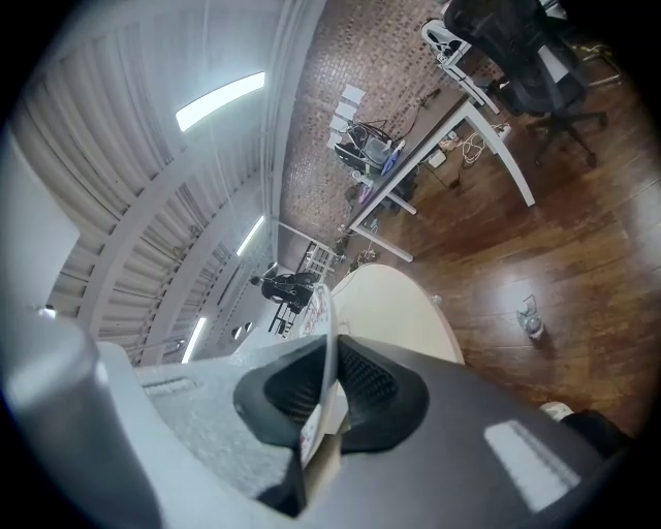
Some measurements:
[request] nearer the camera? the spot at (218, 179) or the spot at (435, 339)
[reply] the spot at (435, 339)
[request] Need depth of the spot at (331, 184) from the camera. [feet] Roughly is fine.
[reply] 11 ft
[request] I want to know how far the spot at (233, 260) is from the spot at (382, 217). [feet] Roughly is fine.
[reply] 14 ft
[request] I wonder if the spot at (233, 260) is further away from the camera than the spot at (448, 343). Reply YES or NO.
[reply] YES
